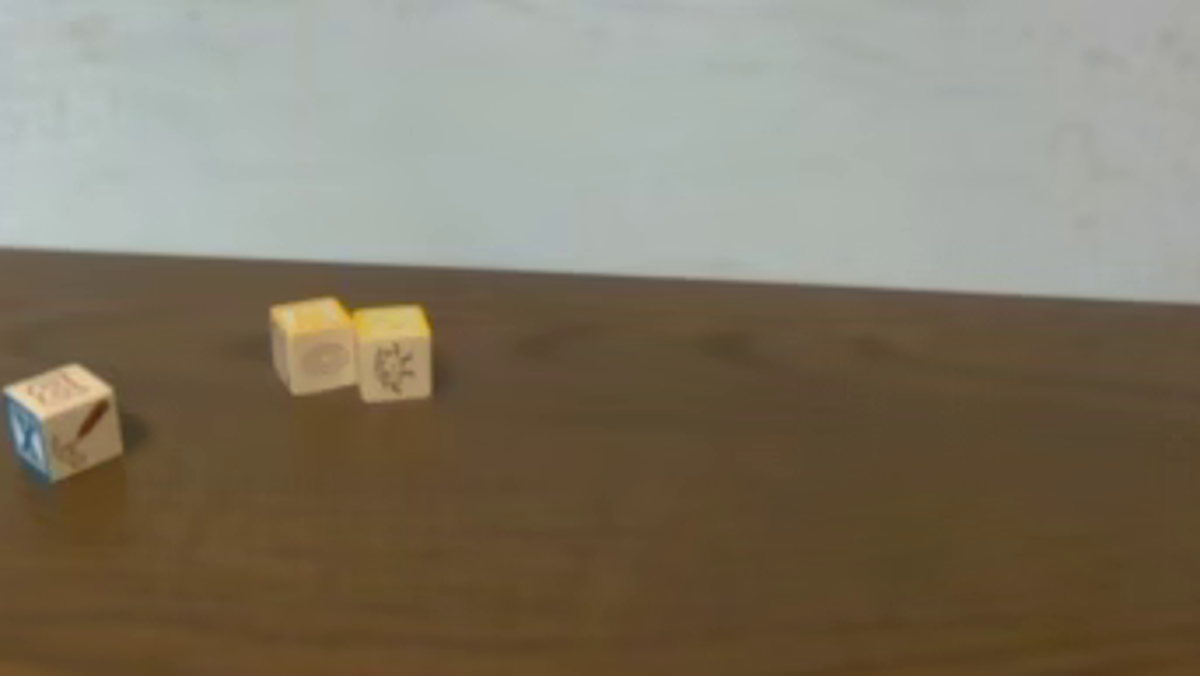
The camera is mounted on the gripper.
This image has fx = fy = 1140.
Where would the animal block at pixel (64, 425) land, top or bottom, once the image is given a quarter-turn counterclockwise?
bottom
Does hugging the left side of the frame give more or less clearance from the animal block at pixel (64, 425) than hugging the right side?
less
